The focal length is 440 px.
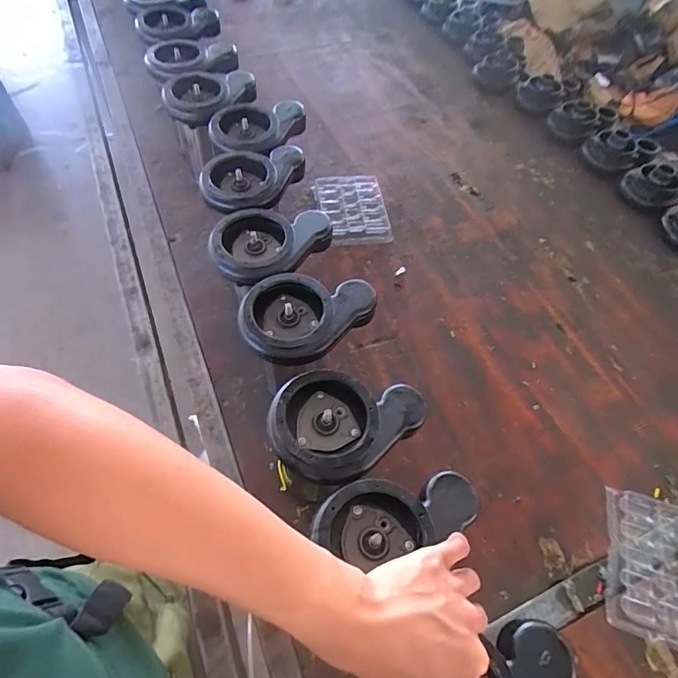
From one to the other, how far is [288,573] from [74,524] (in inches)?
4.83

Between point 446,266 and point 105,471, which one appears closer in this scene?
point 105,471

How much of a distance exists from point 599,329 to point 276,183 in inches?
24.25

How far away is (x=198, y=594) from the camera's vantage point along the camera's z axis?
0.52m

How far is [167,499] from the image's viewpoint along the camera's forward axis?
0.782 ft

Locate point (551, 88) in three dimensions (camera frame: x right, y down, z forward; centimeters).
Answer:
(56.6, -66.7, 116.9)

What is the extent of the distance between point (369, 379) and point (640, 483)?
0.42 metres

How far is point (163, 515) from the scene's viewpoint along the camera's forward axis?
9.24 inches

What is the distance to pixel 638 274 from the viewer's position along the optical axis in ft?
2.87

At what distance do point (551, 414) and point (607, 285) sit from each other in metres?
0.33

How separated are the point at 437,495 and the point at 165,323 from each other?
20.20 inches

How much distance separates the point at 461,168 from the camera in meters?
1.02

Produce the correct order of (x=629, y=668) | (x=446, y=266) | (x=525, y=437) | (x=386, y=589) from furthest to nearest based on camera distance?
(x=446, y=266)
(x=525, y=437)
(x=629, y=668)
(x=386, y=589)

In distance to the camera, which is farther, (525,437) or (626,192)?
(626,192)

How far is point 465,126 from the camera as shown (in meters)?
1.15

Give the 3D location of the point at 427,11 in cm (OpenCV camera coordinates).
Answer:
(30.0, -110.9, 148.8)

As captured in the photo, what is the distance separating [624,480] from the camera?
0.64 meters

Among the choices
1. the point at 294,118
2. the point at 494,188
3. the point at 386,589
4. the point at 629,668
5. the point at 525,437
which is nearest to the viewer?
the point at 386,589

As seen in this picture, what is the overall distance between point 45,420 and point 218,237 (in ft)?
1.36

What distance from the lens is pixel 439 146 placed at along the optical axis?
106.3 centimetres

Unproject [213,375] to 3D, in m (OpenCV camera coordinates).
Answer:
(-0.198, 0.058, 0.696)

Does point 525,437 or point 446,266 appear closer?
point 525,437

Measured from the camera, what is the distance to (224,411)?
0.65 meters
